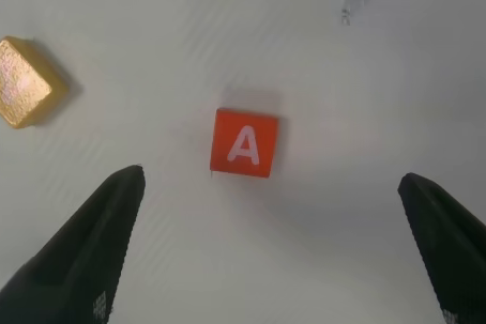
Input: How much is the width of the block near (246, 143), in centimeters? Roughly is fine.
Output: It's about 3 cm across.
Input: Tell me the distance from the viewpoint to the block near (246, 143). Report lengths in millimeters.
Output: It's 167 mm away.
